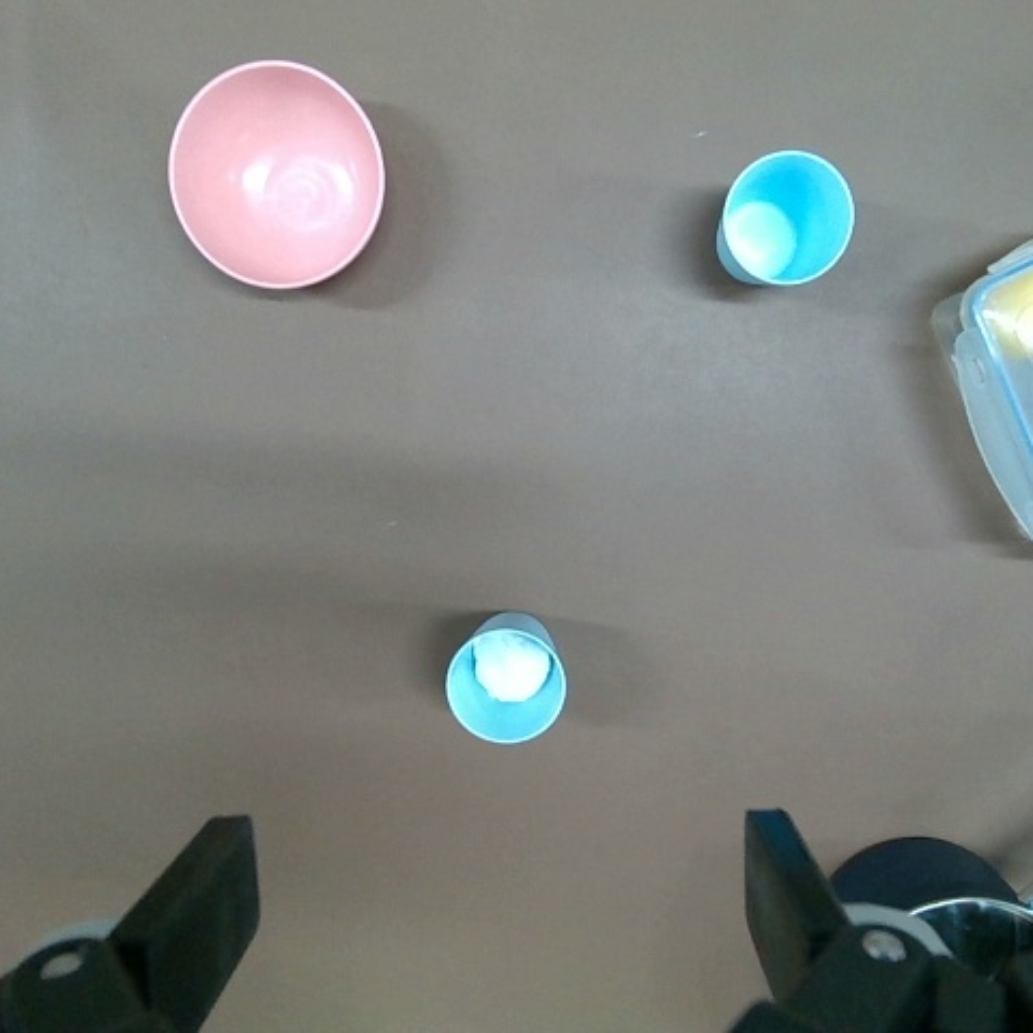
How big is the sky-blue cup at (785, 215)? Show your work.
Actual size ≈ 8.1 cm
Opposite edges: (785, 151), (785, 285)
Size in the image = 285 - 151 = 134 px
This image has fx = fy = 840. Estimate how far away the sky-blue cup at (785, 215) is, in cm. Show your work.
Distance = focal length · actual size / size in the image = 840 · 8.1 / 134 = 50.8 cm
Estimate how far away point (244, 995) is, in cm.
66.1
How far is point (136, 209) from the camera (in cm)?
56.1
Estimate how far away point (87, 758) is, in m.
0.629
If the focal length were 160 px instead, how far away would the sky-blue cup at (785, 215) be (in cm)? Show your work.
Distance = focal length · actual size / size in the image = 160 · 8.1 / 134 = 9.7 cm
